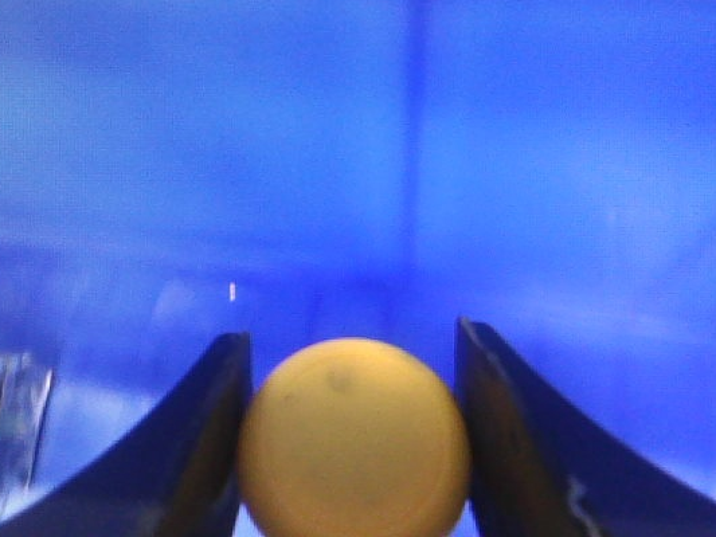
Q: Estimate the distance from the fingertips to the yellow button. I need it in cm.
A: 2.2 centimeters
